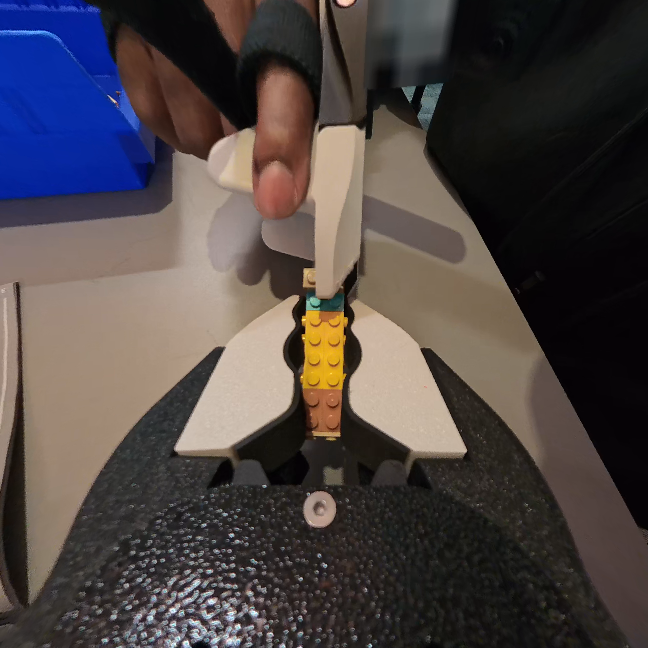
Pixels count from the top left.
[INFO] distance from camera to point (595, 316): 172 mm
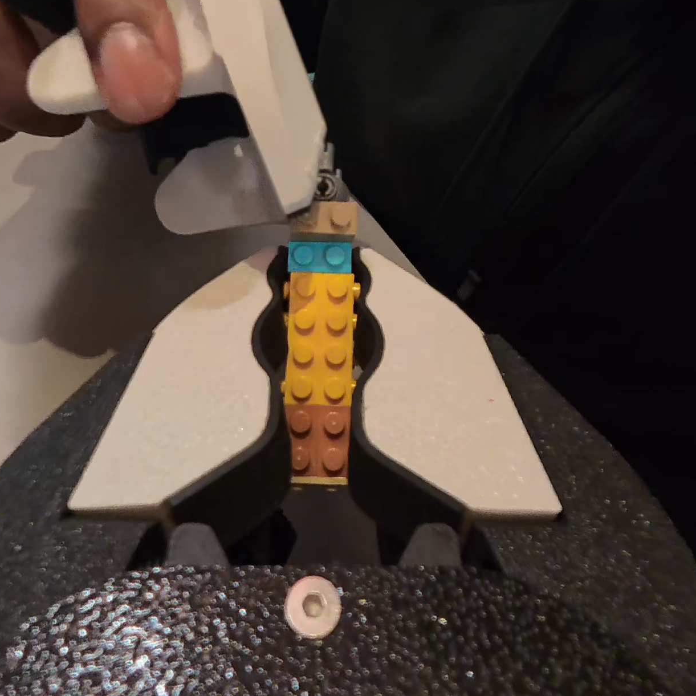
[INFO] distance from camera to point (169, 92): 87 mm
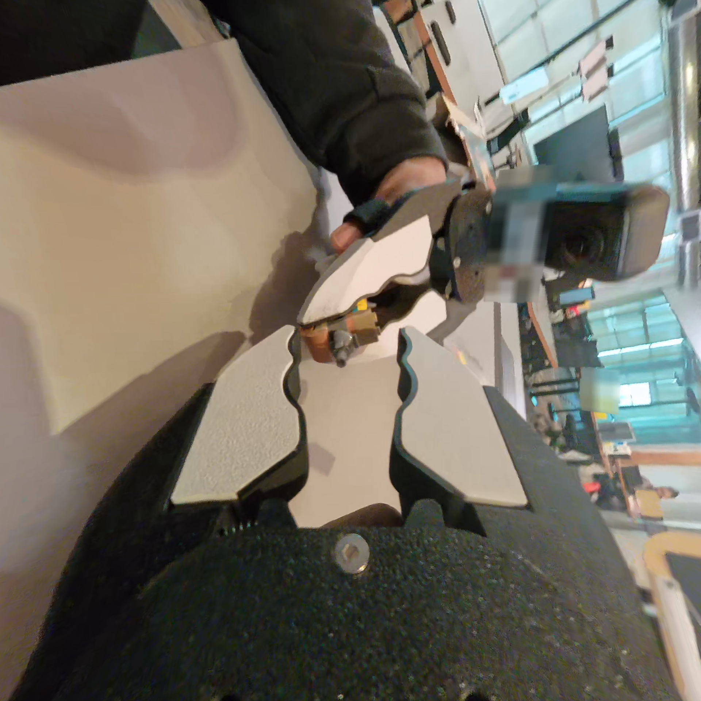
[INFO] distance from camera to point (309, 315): 146 mm
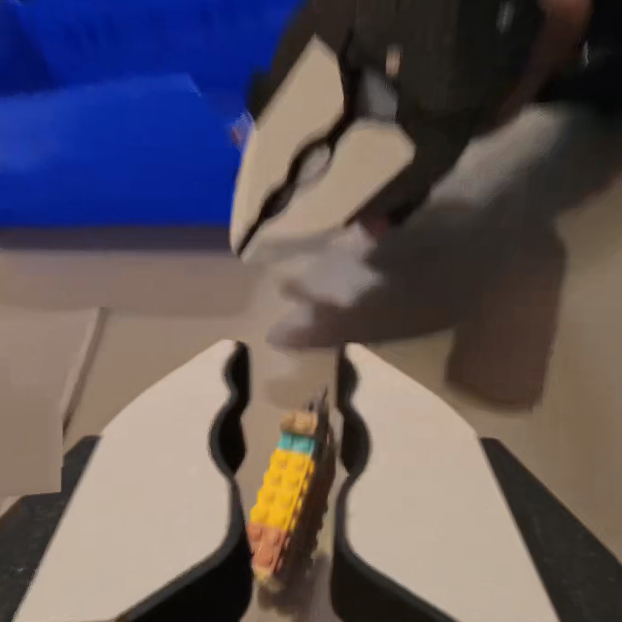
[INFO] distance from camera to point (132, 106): 296 mm
